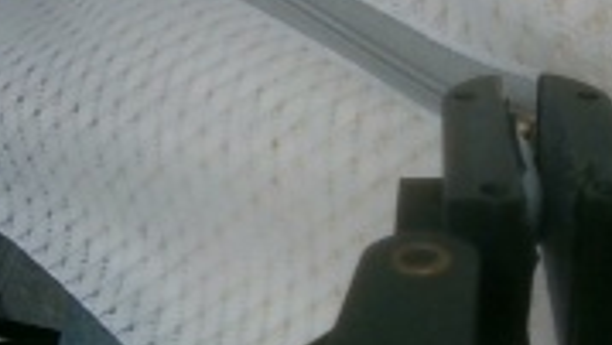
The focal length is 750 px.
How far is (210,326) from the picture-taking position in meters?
0.17

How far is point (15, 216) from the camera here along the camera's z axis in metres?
0.21

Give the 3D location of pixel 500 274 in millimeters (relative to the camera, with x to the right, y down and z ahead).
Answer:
(20, 11, 77)

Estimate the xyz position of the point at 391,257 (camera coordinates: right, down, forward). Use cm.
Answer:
(0.8, 0.8, 7.1)

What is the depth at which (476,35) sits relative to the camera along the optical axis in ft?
0.46

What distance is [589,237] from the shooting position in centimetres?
7.1

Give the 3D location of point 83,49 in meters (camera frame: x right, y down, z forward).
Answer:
(-0.056, -0.032, 0.203)

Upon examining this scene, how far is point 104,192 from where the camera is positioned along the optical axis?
194mm

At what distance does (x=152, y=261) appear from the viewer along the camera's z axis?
0.602ft

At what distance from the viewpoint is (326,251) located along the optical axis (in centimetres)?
15.7

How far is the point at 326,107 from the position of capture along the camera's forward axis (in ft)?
0.53

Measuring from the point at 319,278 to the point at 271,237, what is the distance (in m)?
0.01

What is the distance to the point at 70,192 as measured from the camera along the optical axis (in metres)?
0.20
